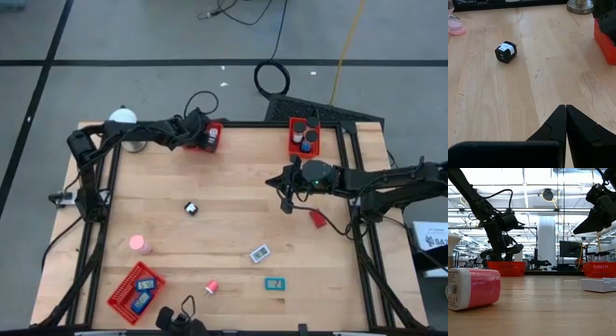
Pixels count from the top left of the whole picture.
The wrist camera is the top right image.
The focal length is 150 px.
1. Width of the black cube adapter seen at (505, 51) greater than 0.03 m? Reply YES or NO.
YES.
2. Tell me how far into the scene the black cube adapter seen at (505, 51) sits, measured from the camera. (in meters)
Approximately 0.325 m.
